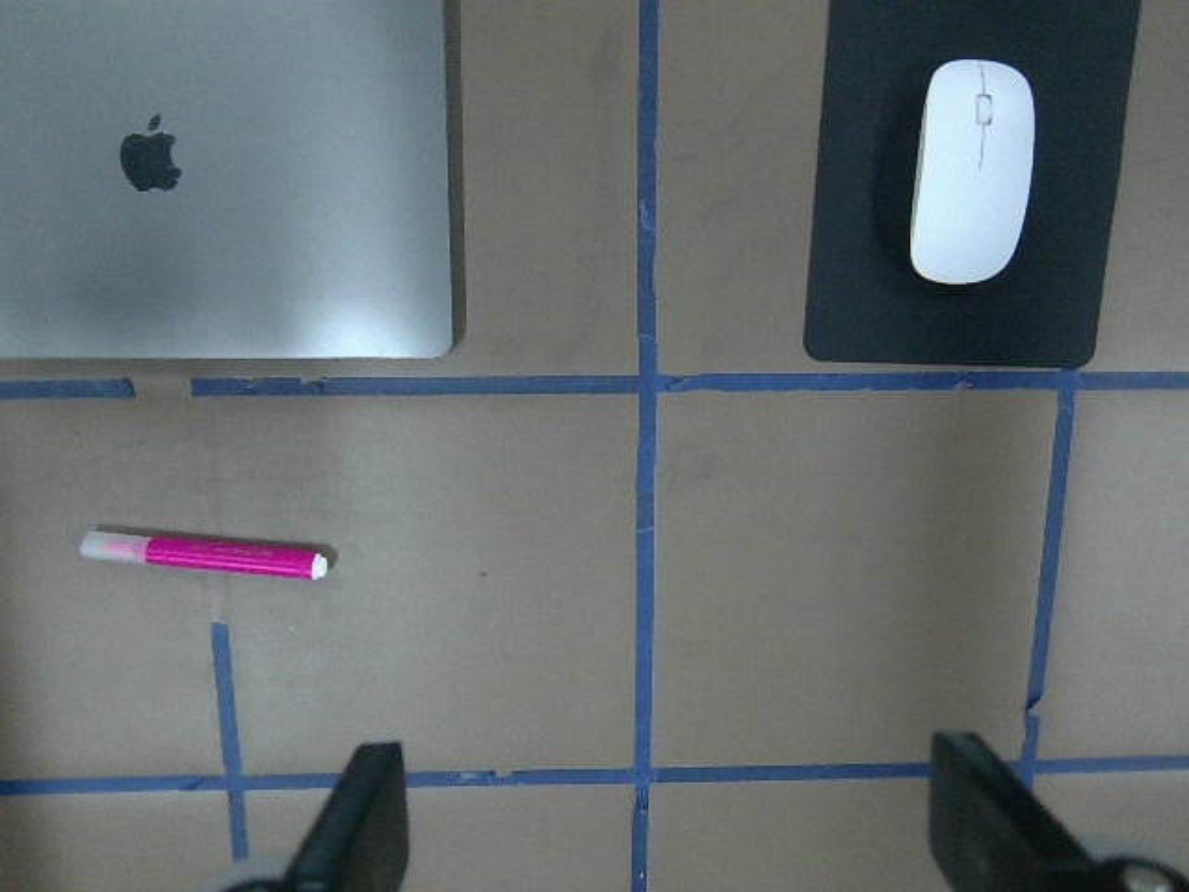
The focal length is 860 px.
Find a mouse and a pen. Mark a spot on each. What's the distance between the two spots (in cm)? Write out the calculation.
Mouse: at (972, 171), depth: about 44.5 cm
Pen: at (205, 554), depth: about 48.4 cm
Gap in the image plane: about 46.0 cm
Depth gap = 48.4 - 44.5 = 3.9 cm
Distance = sqrt(gap in the image plane^2 + depth gap^2) = sqrt(46.0^2 + 3.9^2) = 46.2 cm
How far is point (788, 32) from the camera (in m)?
0.451
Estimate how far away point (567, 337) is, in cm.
47.8
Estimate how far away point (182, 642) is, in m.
0.506
